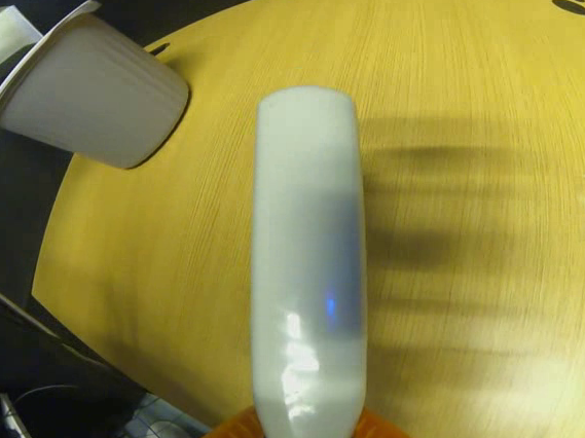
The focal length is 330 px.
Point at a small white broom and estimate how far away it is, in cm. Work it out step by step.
Location: (307, 267)
Endpoints: (251, 356), (366, 356)
Size in the image = 366 - 251 = 115 px
Physical size ~ 3.5 cm
Distance = focal length * physical size / size in the image = 330 * 3.5 / 115 = 10.0 cm
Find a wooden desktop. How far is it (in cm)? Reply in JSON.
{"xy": [518, 248], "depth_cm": 19.7}
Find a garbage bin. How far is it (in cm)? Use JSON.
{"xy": [90, 94], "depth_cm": 25.0}
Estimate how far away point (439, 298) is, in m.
0.218
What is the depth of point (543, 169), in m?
0.192
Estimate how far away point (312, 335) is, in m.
0.091
